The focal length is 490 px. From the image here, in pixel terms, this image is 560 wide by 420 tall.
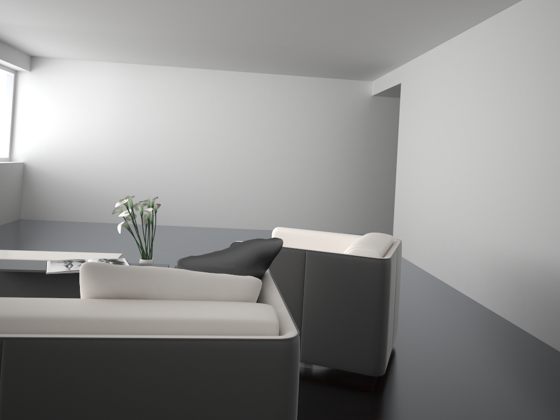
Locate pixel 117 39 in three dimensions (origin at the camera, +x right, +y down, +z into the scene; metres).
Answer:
(-2.00, -2.09, 5.76)

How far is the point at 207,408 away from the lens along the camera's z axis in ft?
4.43

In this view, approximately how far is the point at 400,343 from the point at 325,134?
4.96m

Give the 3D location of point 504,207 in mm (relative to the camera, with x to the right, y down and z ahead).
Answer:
(1800, -23, 3915)

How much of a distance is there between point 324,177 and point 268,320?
257 inches

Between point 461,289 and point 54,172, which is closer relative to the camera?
point 461,289

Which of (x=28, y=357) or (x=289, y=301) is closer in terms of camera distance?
(x=28, y=357)

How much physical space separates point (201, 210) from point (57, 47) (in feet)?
10.3

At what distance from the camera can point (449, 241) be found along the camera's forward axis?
490 cm

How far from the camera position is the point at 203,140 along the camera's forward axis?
299 inches

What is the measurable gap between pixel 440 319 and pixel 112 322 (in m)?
3.02

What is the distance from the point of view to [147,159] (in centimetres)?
756

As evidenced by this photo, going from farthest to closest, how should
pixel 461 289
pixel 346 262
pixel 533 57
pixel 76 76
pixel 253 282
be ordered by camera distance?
pixel 76 76 > pixel 461 289 > pixel 533 57 > pixel 346 262 > pixel 253 282

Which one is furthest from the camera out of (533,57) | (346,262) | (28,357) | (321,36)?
(321,36)

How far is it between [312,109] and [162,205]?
283 centimetres

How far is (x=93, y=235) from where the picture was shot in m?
6.46

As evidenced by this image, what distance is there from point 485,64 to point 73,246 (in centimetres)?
479

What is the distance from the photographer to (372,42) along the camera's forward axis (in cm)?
523

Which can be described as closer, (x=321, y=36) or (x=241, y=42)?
(x=321, y=36)

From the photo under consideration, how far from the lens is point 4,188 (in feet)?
22.5

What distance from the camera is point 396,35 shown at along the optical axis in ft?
15.9

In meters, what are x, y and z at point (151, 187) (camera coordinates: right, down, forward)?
(-2.01, -0.36, 7.61)

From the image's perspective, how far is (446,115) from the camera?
498 centimetres
